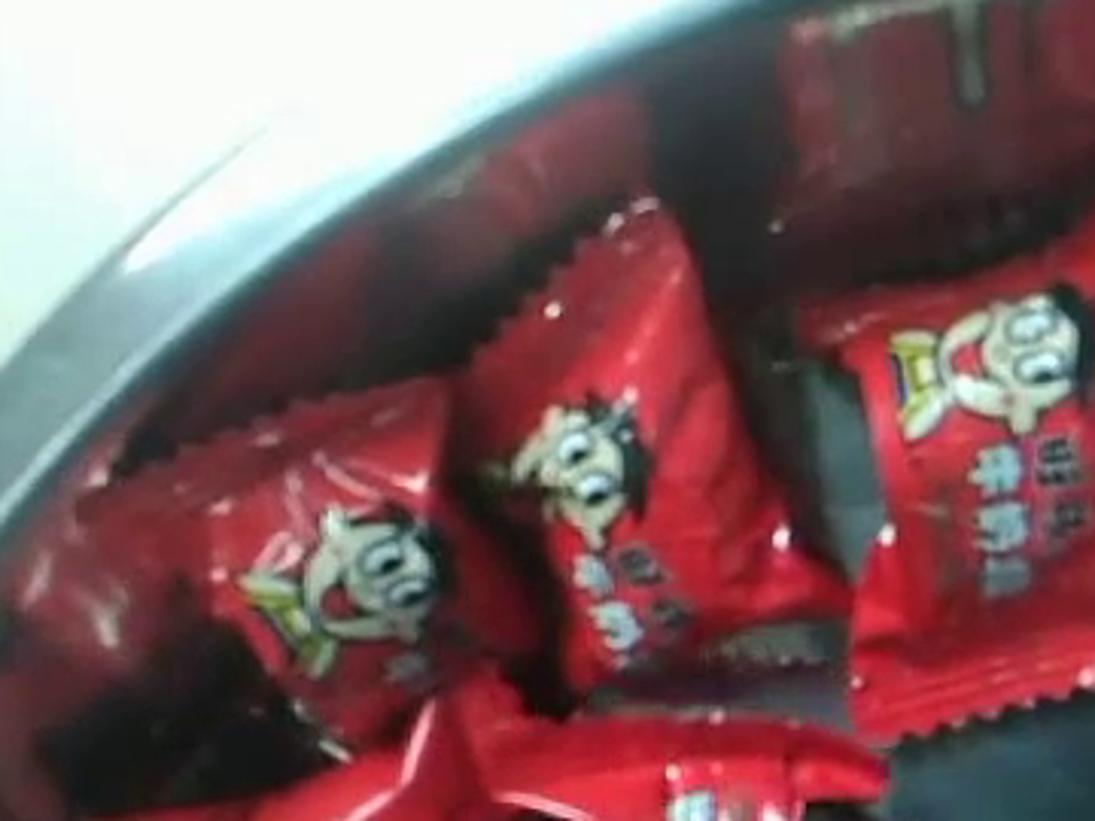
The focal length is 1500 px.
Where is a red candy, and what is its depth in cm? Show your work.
Location: (1017, 576)
Edges: (959, 279), (1031, 699)
Apparent span = √((1031 - 959)² + (699 - 279)²) = 426 px
Real span ≈ 3.5 cm
Distance from the camera = focal length · real span / apparent span = 1500 · 3.5 / 426 = 12.3 cm
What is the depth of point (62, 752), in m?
0.127
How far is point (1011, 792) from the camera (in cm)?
12.9
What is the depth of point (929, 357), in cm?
11.3
